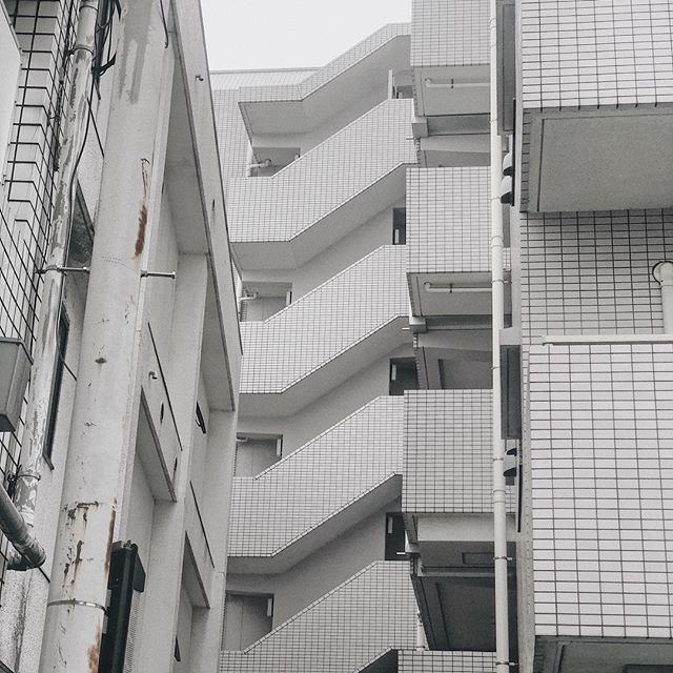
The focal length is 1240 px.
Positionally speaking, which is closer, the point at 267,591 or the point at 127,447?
the point at 127,447

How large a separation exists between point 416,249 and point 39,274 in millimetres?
9866

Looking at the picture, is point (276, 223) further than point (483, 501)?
Yes

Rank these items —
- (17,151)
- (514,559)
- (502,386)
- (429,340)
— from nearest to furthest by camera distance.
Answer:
1. (17,151)
2. (502,386)
3. (514,559)
4. (429,340)

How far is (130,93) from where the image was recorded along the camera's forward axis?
17.9 ft

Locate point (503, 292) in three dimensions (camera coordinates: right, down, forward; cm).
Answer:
(191, -50, 1418)

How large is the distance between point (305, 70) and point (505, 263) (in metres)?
17.0

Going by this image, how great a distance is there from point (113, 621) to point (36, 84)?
378cm

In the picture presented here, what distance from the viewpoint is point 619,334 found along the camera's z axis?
10.1 metres

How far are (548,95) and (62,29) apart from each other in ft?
13.3

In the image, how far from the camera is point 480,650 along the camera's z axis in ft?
63.5

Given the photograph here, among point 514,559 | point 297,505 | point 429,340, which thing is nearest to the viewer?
point 514,559

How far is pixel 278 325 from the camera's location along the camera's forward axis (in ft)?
76.9

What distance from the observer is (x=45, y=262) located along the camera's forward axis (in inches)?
248

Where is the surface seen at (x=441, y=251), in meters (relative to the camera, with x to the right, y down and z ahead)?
(1.39, -1.12, 16.44)

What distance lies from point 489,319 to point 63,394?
9476 mm

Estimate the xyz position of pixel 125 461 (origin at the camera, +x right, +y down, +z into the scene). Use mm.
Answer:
(-1336, 790, 7863)

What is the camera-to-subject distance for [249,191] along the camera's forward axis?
2517cm

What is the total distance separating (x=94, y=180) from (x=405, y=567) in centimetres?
1297

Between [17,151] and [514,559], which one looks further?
[514,559]

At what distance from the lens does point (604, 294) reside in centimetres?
1082

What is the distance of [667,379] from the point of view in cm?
902

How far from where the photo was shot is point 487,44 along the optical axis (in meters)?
19.4
